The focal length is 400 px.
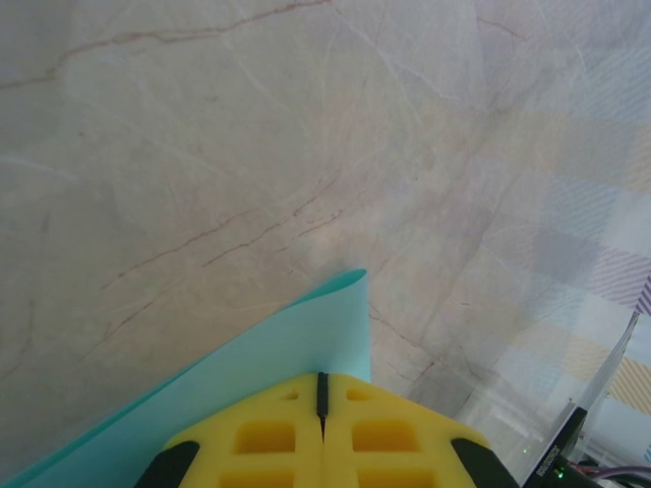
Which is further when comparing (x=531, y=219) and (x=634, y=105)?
(x=634, y=105)

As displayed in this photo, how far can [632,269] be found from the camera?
1.238 ft

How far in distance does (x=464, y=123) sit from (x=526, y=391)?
0.216m

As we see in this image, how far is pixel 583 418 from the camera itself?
17.80 inches

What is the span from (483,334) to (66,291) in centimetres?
15.0

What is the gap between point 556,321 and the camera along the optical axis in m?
0.240

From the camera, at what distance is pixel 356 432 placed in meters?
0.068

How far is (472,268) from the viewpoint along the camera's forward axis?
131 mm

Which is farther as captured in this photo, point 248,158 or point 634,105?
point 634,105

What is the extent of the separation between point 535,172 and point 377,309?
0.083 metres

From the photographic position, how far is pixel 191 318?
0.064 metres

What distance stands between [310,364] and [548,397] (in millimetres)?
299

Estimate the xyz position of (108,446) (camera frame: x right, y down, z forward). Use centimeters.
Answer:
(-3.3, 3.1, 6.1)

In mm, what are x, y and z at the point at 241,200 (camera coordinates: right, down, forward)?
(-12, -7, 63)

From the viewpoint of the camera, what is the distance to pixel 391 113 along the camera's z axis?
3.11 inches

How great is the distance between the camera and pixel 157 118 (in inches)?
1.98

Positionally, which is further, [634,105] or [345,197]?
[634,105]

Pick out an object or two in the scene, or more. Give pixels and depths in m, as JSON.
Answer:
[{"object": "sheet", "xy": [254, 366], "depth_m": 0.077}]
